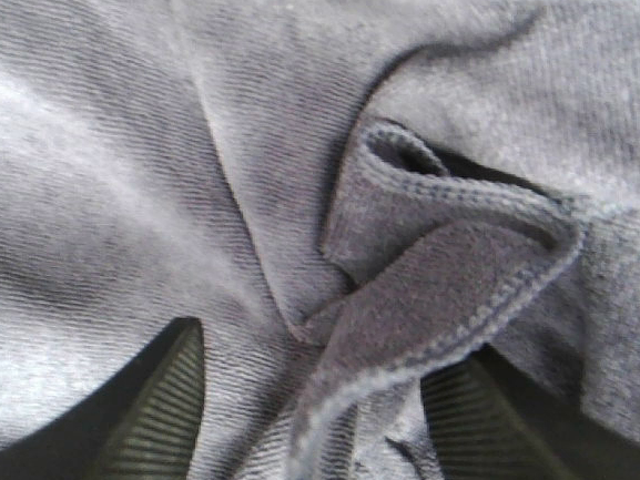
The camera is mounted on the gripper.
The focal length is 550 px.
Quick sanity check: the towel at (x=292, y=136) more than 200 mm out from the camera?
no
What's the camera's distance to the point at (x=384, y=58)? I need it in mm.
about 136 mm
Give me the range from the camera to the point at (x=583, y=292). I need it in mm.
about 135 mm
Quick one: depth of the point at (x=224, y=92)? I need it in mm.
about 141 mm
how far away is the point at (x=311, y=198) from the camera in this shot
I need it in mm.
about 152 mm
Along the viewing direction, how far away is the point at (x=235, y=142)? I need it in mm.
about 146 mm
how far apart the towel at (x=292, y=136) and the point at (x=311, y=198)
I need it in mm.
about 18 mm
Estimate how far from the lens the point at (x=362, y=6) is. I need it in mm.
about 131 mm
